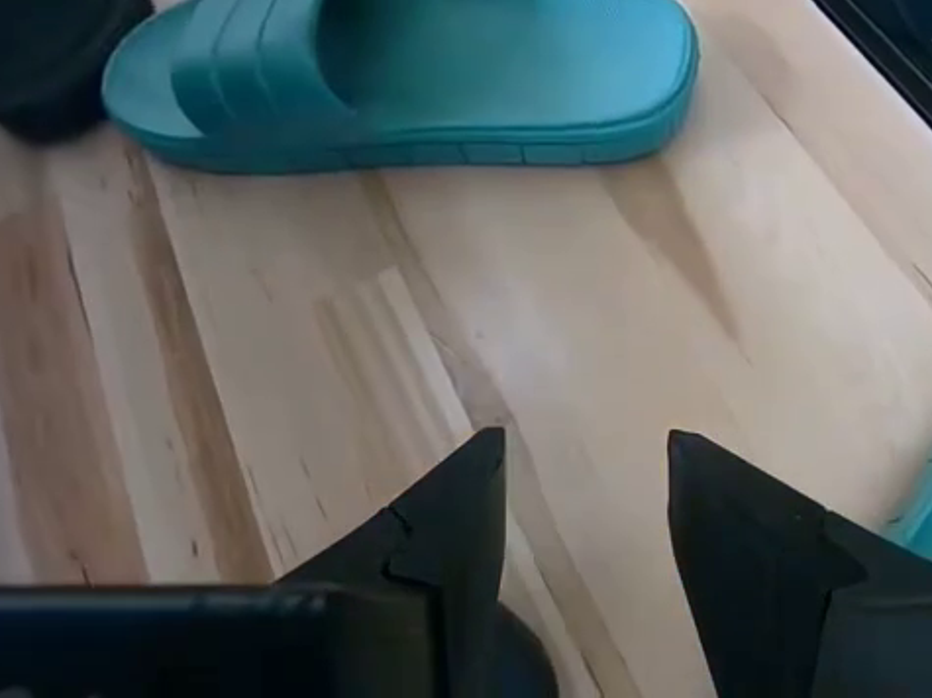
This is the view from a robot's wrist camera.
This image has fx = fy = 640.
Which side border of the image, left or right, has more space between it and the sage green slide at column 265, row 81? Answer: right
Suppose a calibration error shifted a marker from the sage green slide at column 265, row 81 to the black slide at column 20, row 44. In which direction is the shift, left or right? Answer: left
